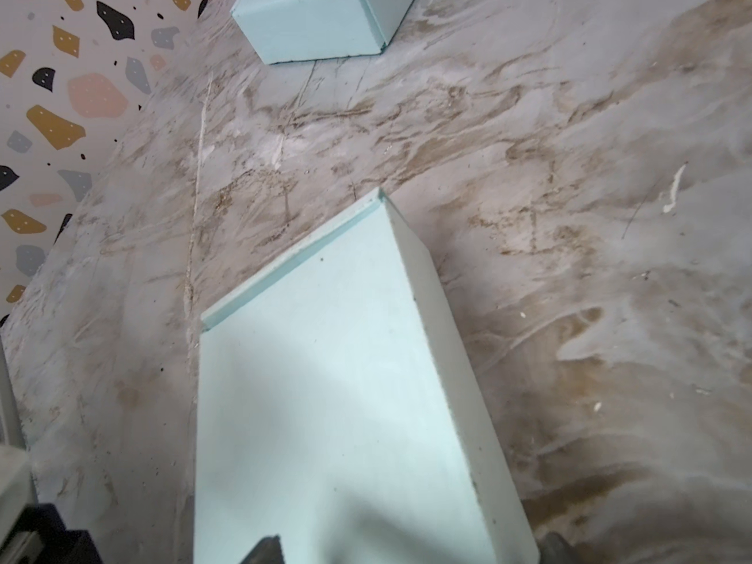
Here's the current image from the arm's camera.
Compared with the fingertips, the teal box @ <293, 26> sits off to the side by 8 centimetres left.
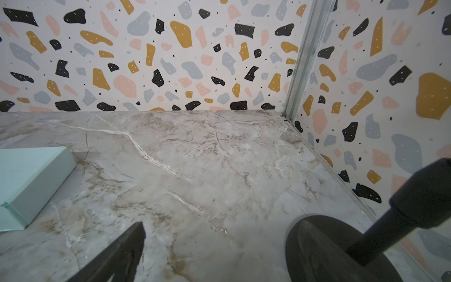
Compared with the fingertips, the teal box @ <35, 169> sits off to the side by 25 centimetres left.
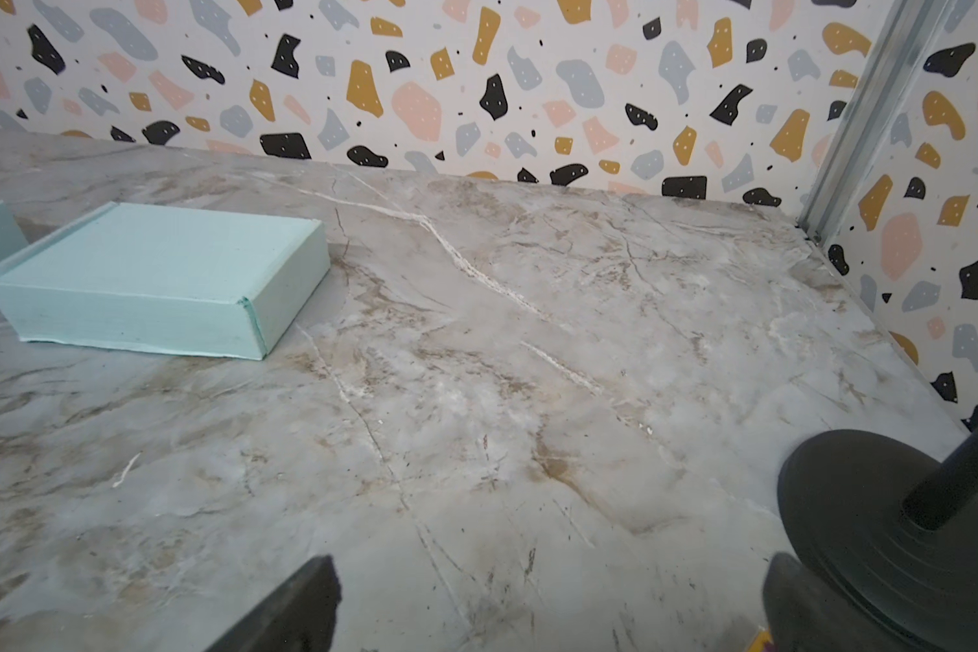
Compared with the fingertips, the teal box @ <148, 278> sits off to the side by 25 centimetres left.
